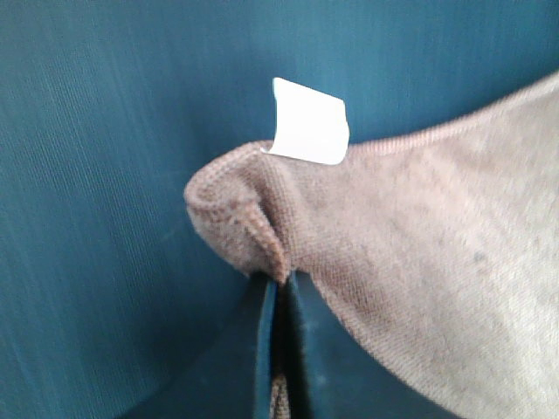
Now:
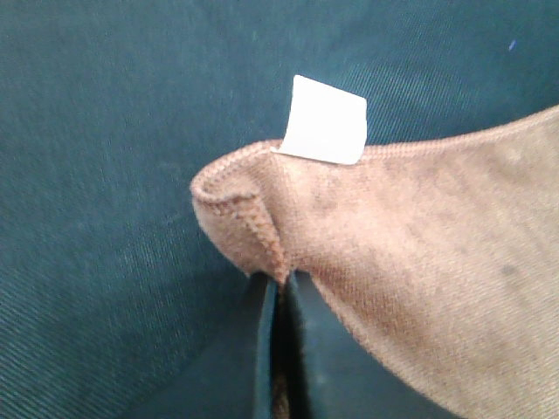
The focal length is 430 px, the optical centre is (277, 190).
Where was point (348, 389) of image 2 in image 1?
on the gripper
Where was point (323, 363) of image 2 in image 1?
on the gripper
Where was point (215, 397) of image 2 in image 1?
on the gripper
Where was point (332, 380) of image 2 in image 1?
on the gripper
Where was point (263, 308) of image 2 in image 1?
on the gripper
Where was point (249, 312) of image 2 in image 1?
on the gripper
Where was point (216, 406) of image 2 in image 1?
on the gripper
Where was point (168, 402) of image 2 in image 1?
on the gripper
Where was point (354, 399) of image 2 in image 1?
on the gripper
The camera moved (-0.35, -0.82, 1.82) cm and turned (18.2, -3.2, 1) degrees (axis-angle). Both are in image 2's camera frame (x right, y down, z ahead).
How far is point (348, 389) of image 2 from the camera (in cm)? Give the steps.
In image 1: it moves with the camera, so can't triangulate
Depth ≈ 6.6 cm
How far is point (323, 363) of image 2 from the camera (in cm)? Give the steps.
In image 1: it moves with the camera, so can't triangulate
Depth ≈ 7.4 cm
